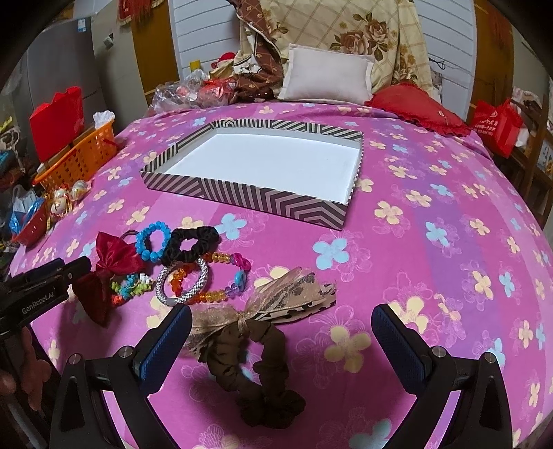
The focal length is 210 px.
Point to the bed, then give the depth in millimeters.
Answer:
[432, 242], 204 millimeters

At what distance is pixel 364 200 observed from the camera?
25.4 cm

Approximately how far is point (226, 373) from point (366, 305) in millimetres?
123

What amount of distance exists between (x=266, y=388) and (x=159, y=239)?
8.07 inches

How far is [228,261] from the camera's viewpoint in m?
0.202

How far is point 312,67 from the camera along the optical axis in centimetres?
70.4

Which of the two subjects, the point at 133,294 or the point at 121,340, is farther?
the point at 133,294

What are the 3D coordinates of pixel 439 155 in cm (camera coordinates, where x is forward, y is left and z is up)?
(36.0, -37.6, 21.0)

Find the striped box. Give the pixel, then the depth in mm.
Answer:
[263, 200], 232 mm

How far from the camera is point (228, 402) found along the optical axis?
0.401 feet

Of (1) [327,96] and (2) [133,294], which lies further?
(1) [327,96]

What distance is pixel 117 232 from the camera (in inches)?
9.79

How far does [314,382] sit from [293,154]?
328 millimetres

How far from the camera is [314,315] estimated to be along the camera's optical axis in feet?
0.542

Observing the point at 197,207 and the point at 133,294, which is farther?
the point at 197,207

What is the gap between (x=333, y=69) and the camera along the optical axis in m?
0.684

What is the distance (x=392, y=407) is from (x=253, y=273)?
169mm

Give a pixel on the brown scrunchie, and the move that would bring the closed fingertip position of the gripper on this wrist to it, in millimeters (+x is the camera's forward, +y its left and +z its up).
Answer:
(256, 366), offset (0, 16, -47)

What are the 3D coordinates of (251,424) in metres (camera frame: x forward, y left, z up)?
(0.103, 0.018, -0.118)

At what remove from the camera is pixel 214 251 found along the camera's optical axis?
0.214 m
